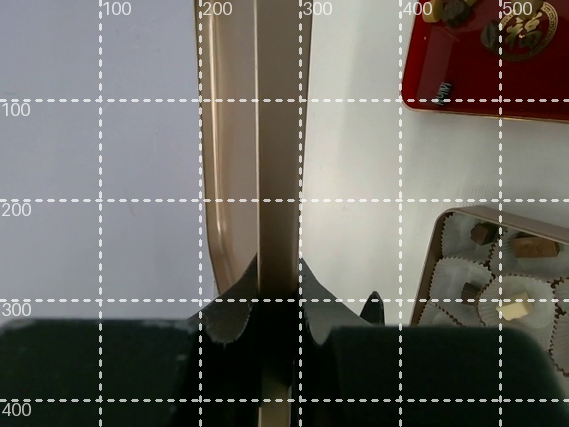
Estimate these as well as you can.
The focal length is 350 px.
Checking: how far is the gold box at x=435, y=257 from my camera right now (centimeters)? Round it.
~40 centimetres
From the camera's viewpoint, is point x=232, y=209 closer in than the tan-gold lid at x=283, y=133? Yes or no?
No
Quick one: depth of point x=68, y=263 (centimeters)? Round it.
~71 centimetres
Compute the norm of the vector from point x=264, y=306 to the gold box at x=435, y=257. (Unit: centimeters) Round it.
~35 centimetres
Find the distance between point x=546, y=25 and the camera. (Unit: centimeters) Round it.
~33 centimetres
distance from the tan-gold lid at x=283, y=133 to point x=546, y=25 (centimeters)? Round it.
~39 centimetres
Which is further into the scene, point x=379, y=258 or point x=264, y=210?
Point x=379, y=258
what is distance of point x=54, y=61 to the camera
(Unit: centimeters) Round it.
~61 centimetres
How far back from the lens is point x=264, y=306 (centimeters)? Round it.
~10 centimetres
